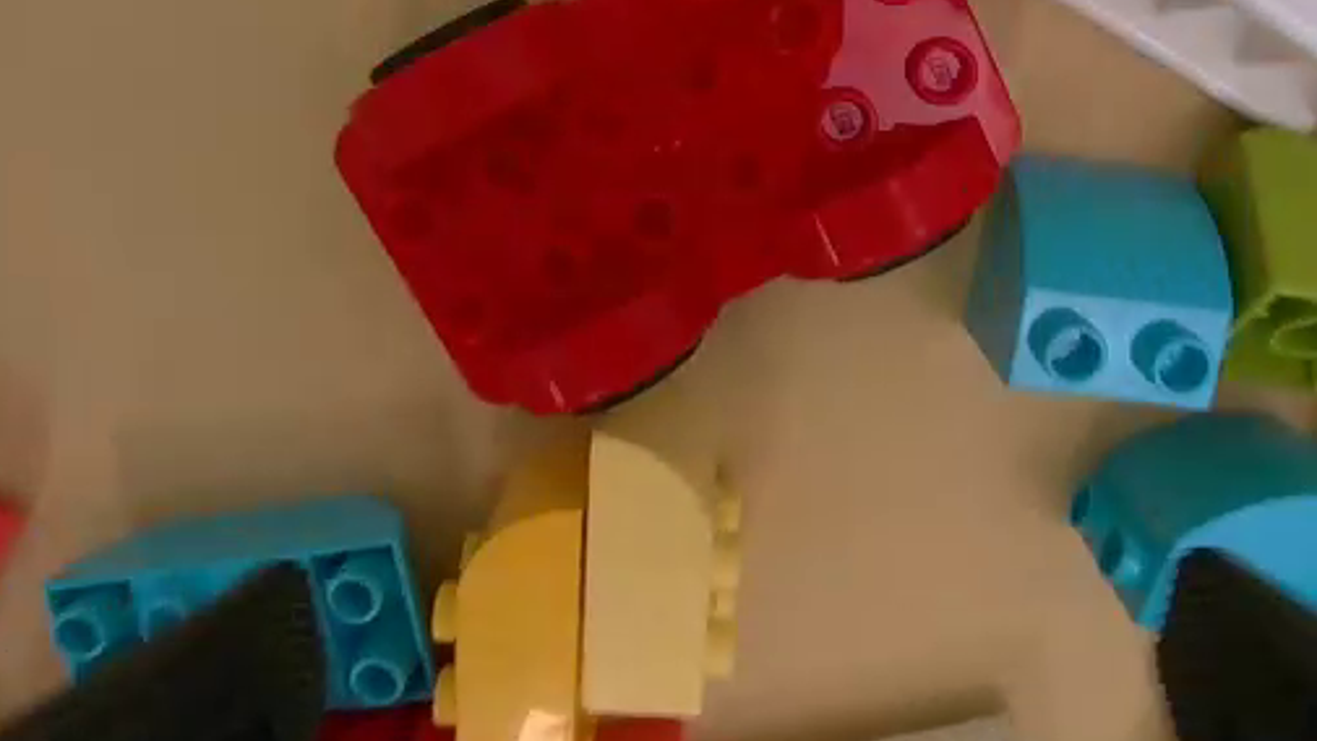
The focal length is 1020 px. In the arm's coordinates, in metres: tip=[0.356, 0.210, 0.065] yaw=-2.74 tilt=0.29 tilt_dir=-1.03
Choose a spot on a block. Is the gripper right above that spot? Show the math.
Block: at (1101, 293)
Where the gripper would land: (763, 346)
Gap right in the image ≈ 0.052 m
Gap up in the image ≈ 0.017 m
Image right, in the arm's axes = (cos(yaw), sin(yaw)) = (cos(-2.74), sin(-2.74)) = (-0.920, -0.391)
Image up, in the arm's axes = (-sin(yaw), cos(yaw)) = (0.391, -0.920)
Move = gap right · image right + gap up · image up = 0.052 · (-0.920, -0.391) + 0.017 · (0.391, -0.920) = (-0.041, -0.036) m
Target = tip + move = (0.356, 0.210) + (-0.041, -0.036) = (0.315, 0.174) m
Distance to move = √((-0.041)² + (-0.036)²) = 0.055 m
Lined up (within 0.02 m)? 0.055 ≥ 0.02, so no
